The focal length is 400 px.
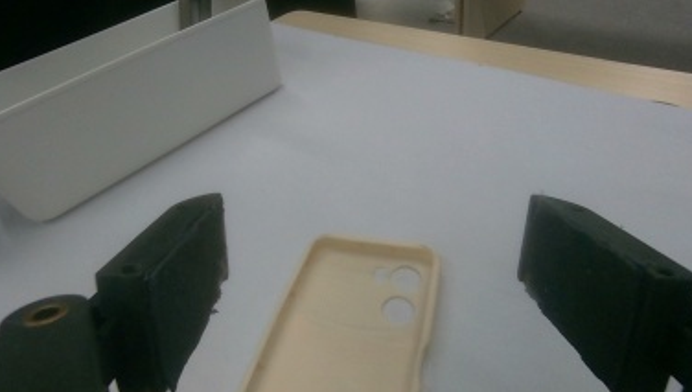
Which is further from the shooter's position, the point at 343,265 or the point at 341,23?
the point at 341,23

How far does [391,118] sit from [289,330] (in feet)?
0.680

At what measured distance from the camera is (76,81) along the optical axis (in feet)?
0.938

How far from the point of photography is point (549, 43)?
181.0 cm

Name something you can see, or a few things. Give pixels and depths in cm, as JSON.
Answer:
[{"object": "case", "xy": [345, 328], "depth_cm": 21.6}]

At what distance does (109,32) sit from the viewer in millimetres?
366

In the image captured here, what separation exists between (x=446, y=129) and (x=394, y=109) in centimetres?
5.7

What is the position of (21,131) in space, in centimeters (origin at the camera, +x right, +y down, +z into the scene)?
(-23.0, -4.6, 27.5)

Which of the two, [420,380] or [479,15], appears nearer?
[420,380]

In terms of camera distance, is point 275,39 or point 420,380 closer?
point 420,380

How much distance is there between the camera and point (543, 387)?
0.596 ft

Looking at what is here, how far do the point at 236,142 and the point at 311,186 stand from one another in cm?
10.4

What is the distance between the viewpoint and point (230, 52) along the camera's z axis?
14.28 inches

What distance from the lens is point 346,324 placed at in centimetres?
21.8

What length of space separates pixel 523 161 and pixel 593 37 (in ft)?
6.249

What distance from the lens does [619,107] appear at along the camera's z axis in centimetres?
31.6

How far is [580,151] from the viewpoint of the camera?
0.288 m

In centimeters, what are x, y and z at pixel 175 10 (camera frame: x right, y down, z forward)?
(-17.4, -19.0, 40.0)
